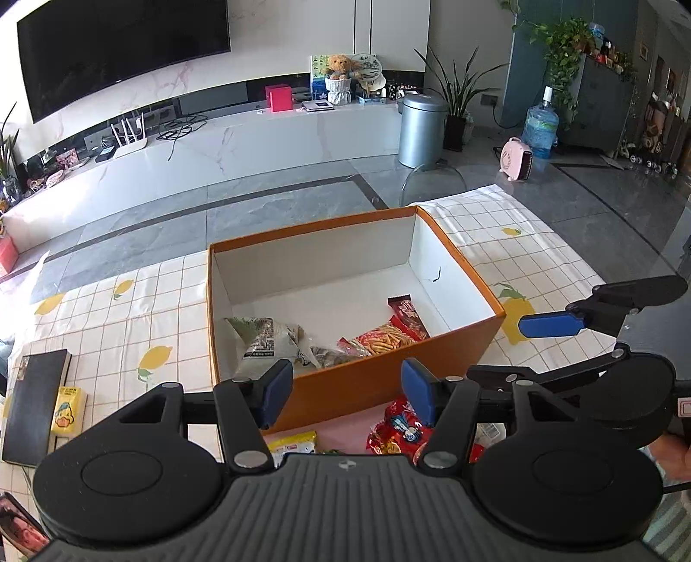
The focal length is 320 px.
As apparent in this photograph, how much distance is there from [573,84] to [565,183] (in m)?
1.016

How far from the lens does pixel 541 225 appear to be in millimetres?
621

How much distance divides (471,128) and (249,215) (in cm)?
165.1

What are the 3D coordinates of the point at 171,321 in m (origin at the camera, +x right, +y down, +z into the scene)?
(-0.264, 0.044, 0.428)

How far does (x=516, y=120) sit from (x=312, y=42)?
1.838m

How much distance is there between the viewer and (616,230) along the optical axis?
1426mm

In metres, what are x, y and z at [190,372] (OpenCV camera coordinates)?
(-0.206, 0.105, 0.375)

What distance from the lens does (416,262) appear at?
47.8 centimetres

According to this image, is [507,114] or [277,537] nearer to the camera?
[277,537]

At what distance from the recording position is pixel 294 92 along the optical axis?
1.631 meters

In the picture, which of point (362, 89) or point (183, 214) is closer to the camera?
point (183, 214)

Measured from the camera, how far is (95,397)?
0.333 meters

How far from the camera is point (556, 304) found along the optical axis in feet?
1.504

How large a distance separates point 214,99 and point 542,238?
176.9 cm

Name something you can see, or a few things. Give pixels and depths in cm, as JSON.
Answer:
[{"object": "lemon-print cloth", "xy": [510, 225], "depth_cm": 61.5}]

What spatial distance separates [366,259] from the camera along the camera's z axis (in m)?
0.475

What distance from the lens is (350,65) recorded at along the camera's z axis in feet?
4.931

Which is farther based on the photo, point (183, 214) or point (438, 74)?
point (438, 74)
